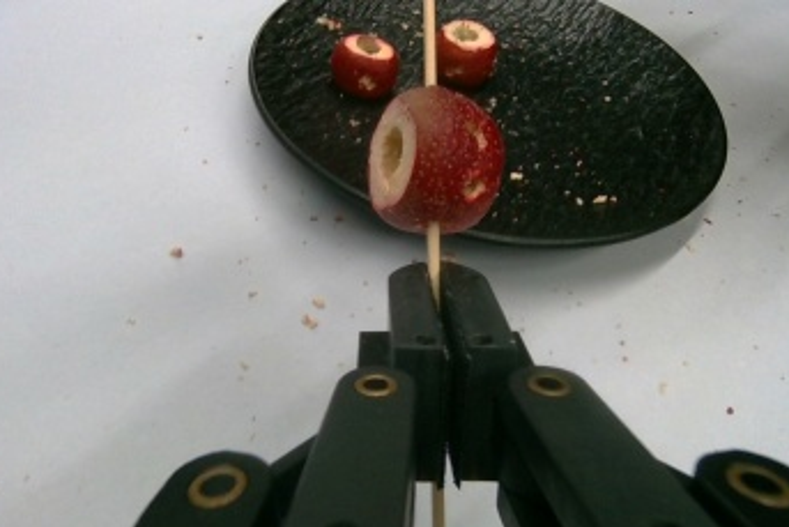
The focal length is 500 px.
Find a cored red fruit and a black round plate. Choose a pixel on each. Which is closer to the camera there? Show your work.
Cored red fruit: at (438, 143), depth ≈ 8.0 cm
Black round plate: at (599, 104), depth ≈ 23.7 cm
Depths: 8.0 < 23.7
Closer: cored red fruit
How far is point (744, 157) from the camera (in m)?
0.24
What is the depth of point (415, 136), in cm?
8.1
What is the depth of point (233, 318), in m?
0.16
